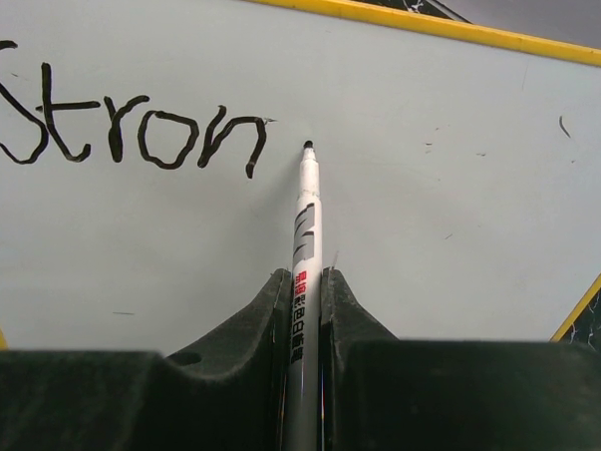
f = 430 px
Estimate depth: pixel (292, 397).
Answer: 0.106 metres
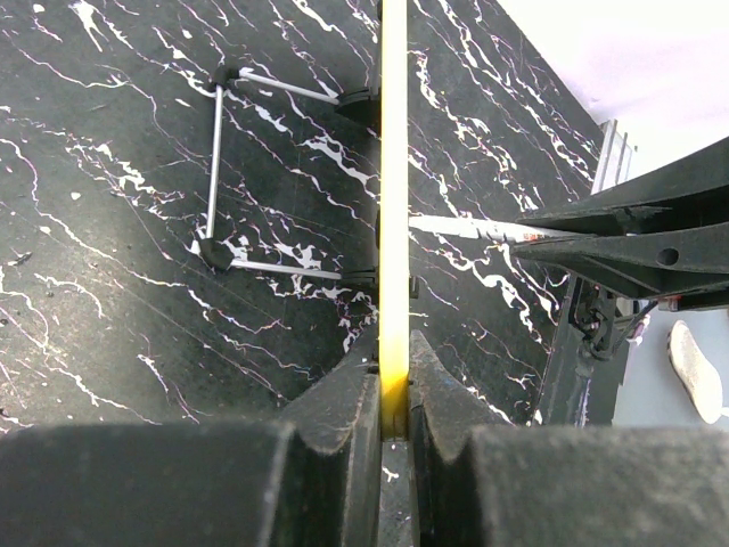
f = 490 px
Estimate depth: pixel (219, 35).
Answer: 0.386 metres
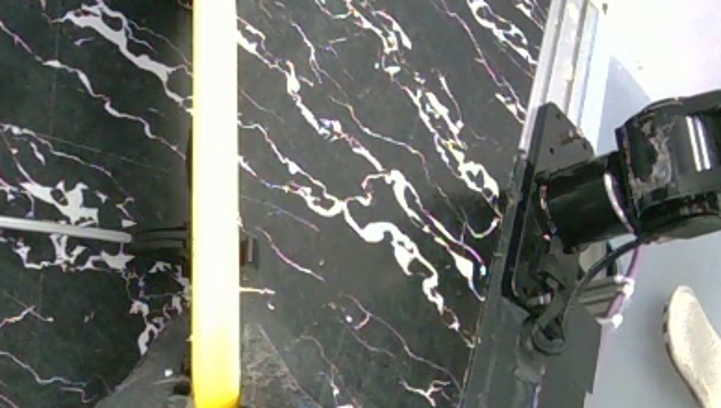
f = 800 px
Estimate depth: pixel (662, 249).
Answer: 0.790 metres
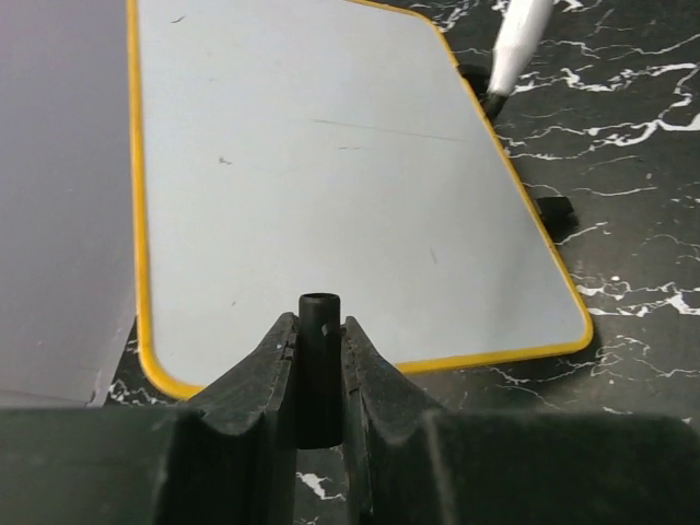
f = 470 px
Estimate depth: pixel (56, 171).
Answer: 0.565 metres
